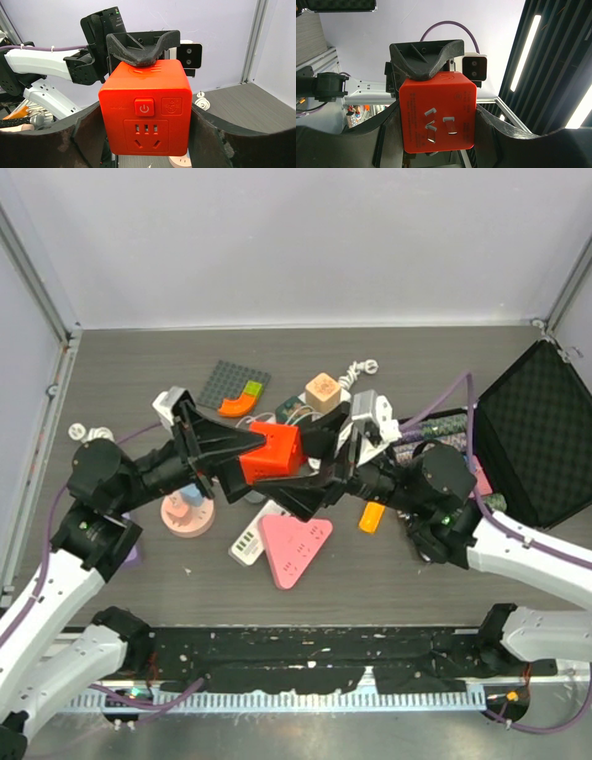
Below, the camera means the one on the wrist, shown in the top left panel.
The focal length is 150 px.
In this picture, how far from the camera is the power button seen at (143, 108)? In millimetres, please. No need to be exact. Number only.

96

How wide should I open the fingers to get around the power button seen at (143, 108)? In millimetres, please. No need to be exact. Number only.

12

